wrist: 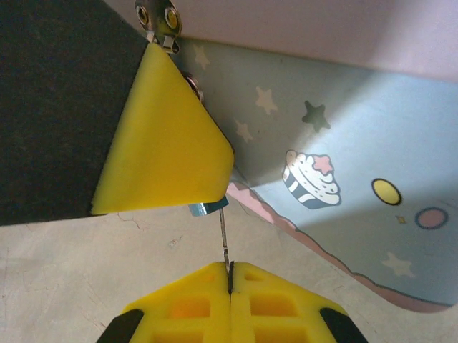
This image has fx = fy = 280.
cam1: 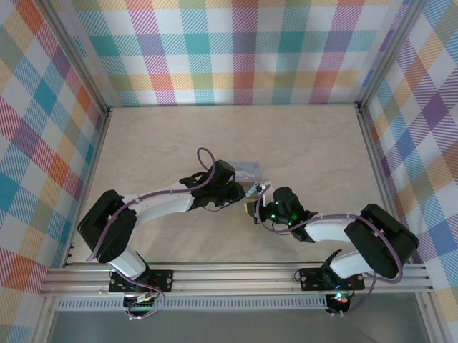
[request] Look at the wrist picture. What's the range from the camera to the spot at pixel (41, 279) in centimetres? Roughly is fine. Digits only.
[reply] 24
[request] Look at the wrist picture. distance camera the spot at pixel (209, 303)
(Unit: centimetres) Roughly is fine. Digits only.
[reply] 7
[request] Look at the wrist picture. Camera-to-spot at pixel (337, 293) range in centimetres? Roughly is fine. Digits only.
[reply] 13
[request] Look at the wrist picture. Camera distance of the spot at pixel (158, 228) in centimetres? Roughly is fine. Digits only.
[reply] 20
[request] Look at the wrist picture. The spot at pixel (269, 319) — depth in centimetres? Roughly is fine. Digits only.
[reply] 6
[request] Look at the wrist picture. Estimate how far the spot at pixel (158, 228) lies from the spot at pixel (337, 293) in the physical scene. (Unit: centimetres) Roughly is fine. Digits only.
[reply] 12
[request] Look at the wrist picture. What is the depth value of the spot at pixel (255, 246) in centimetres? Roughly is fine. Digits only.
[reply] 16
